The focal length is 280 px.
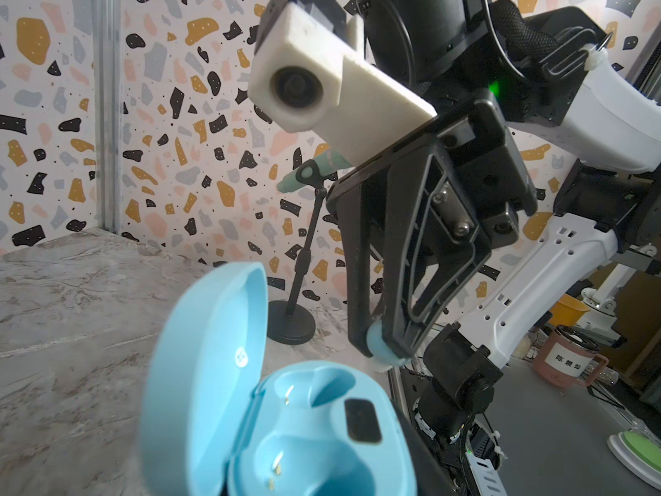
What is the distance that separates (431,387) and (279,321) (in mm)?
275

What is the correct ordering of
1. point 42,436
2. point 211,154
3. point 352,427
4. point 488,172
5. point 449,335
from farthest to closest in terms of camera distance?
point 211,154 → point 449,335 → point 42,436 → point 488,172 → point 352,427

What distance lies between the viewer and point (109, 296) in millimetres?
455

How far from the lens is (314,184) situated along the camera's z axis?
45.7 centimetres

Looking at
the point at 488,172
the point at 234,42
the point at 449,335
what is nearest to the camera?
the point at 488,172

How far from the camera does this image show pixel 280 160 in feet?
2.123

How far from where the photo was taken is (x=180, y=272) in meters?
0.584

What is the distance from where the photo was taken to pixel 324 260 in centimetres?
70.7

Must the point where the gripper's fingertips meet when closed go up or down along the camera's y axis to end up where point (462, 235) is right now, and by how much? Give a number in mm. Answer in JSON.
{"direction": "up", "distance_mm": 61}

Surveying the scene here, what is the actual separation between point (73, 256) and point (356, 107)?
0.643 metres

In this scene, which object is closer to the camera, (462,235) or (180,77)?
(462,235)

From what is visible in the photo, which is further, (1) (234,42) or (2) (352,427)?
(1) (234,42)

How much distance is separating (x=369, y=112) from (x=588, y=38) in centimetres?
17.5

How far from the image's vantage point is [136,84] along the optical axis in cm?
60.9

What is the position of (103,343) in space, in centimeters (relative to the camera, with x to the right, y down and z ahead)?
(-31.8, 12.5, 37.0)

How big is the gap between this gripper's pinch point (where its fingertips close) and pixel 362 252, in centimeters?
7.2

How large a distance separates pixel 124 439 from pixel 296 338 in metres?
0.268

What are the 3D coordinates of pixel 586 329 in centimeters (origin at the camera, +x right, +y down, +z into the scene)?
(90.4, 27.0, 100.2)

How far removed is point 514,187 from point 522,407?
57.8cm

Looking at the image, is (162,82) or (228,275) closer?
(228,275)

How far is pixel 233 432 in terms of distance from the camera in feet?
0.208

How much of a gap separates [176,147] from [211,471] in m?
0.732

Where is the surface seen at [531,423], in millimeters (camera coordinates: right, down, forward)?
(363, 298, 501)

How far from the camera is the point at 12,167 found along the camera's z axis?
0.469 meters

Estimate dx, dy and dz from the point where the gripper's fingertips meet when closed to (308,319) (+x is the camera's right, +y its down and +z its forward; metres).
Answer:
(-0.041, 0.081, 0.458)

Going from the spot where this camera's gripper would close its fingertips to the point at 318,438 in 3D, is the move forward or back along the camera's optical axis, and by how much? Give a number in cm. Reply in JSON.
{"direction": "back", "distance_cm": 2.8}

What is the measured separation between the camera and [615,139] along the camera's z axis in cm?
26.3
